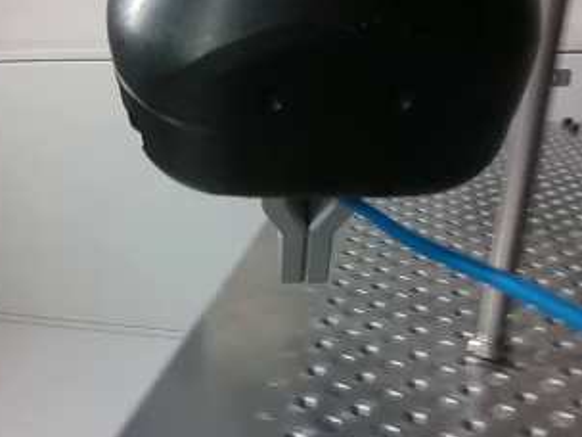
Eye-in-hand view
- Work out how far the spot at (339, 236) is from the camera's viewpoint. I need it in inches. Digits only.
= 14.5
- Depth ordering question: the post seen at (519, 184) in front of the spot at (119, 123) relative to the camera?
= Yes.
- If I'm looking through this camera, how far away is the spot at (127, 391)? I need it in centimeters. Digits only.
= 129.0
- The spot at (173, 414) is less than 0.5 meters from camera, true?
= Yes.
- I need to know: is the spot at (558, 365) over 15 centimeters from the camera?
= Yes.
